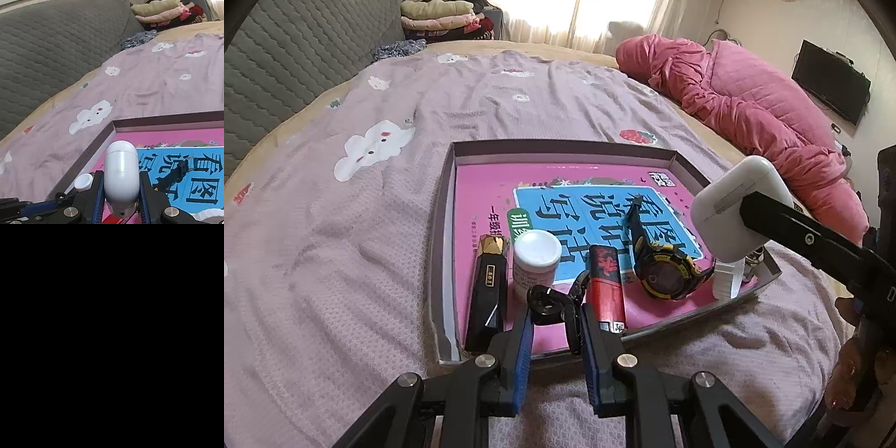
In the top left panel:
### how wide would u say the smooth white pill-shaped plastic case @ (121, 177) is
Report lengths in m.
0.020

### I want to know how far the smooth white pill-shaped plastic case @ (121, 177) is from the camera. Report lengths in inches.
3.9

